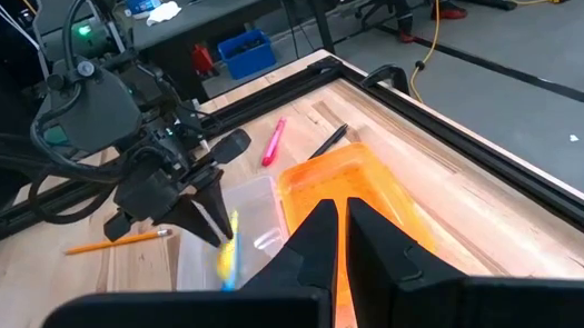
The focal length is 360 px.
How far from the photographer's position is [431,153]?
1.594 feet

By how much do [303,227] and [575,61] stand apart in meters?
2.56

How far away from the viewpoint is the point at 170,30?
944 millimetres

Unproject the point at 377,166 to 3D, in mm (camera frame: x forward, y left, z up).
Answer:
(473, -114, -3)

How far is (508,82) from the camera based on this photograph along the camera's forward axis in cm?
200.7

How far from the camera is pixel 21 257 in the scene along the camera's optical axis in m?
0.60

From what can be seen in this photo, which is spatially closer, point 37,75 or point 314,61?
point 314,61

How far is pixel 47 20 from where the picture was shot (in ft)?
1.16

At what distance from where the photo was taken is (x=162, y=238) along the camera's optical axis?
20.82 inches

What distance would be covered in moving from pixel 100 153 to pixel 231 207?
1.540ft

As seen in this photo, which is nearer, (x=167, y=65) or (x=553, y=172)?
(x=167, y=65)

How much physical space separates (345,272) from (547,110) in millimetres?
2093

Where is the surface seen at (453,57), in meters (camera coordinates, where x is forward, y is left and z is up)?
(2.422, -1.118, 0.740)

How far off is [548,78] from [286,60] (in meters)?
2.02

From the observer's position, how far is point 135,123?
30.3cm

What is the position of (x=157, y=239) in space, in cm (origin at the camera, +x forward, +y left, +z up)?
(53.0, 19.4, -10.9)

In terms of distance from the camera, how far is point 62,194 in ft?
2.29

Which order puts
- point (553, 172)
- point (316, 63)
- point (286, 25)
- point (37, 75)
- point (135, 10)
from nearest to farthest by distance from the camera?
1. point (316, 63)
2. point (135, 10)
3. point (553, 172)
4. point (37, 75)
5. point (286, 25)

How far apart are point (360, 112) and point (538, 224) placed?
329mm

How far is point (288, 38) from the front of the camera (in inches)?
140.88

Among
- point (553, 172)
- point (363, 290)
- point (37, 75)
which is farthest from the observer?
point (37, 75)

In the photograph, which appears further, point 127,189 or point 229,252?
point 229,252

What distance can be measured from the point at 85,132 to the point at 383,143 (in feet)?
1.27
